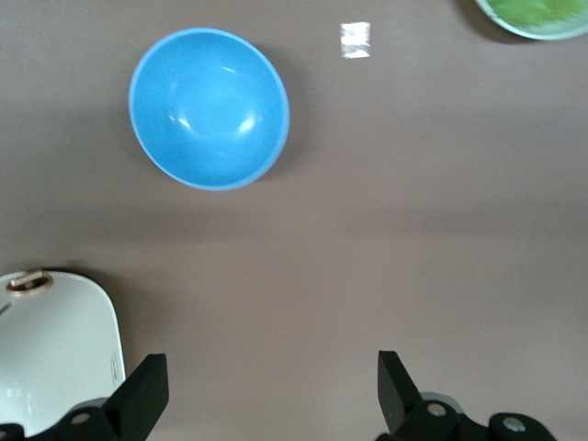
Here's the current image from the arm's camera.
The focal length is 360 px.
> Point 347,297 is how far from the camera? Answer in a sentence.
The camera sees point 347,297 at a depth of 17.9 inches.
> Point 23,378 is how far from the camera? Answer in a sentence.
The camera sees point 23,378 at a depth of 11.5 inches.
> Point 503,151 is how far from the camera? Answer in a sentence.
The camera sees point 503,151 at a depth of 15.6 inches.
> Point 557,404 is how far from the camera? Answer in a sentence.
The camera sees point 557,404 at a depth of 22.1 inches.
> Point 361,380 is how far from the camera? Answer in a sentence.
The camera sees point 361,380 at a depth of 20.2 inches.
> Point 117,269 is how far from the camera? Answer in a sentence.
The camera sees point 117,269 at a depth of 16.4 inches.
